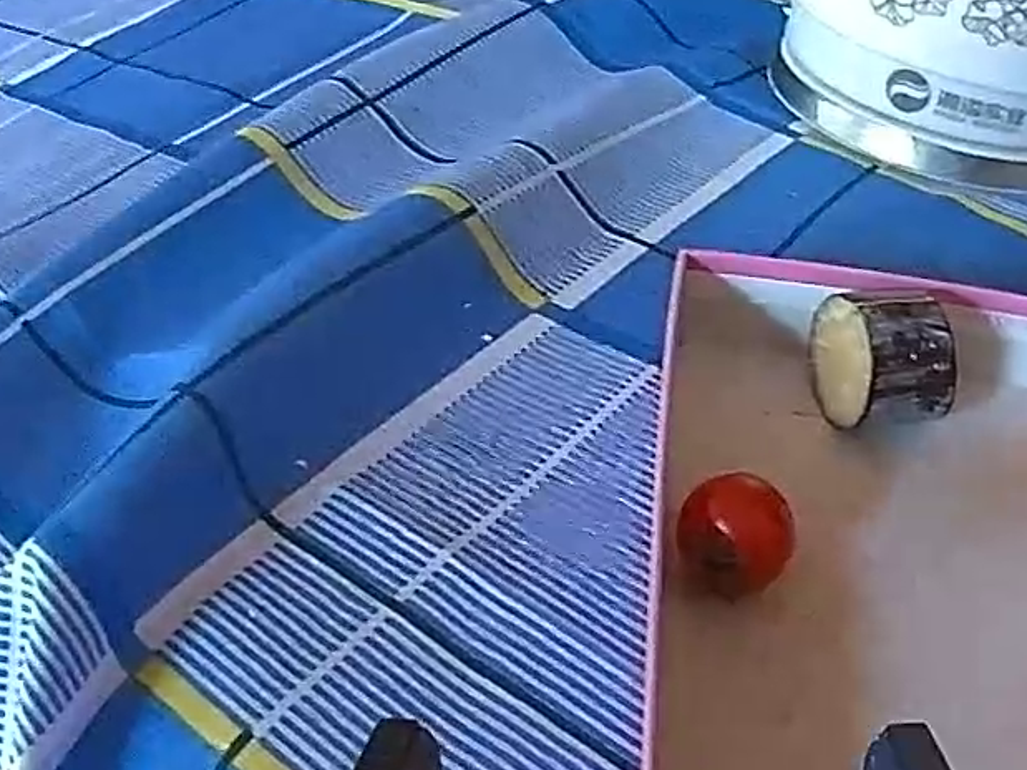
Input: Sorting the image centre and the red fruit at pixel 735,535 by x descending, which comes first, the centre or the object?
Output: the object
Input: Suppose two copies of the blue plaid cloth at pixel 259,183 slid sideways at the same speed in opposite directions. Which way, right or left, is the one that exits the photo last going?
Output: right
